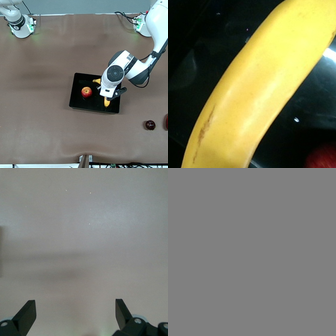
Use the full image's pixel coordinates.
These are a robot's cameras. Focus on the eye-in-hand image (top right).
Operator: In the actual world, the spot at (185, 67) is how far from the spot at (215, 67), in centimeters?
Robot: Around 3.4 centimeters.
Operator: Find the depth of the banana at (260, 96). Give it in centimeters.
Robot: 12.0 centimeters.
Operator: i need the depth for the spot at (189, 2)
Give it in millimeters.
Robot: 200 millimeters.
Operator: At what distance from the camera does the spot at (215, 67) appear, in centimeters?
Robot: It's roughly 25.3 centimeters from the lens.
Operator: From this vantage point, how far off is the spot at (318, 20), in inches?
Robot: About 4.8 inches from the camera.
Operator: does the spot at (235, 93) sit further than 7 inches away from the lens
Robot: No
